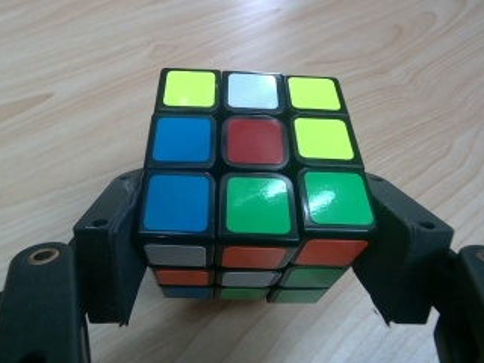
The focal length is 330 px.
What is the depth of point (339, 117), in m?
0.094
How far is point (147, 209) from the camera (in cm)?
7.9
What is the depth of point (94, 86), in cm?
19.1
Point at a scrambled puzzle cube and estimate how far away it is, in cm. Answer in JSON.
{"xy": [257, 220], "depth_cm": 7.8}
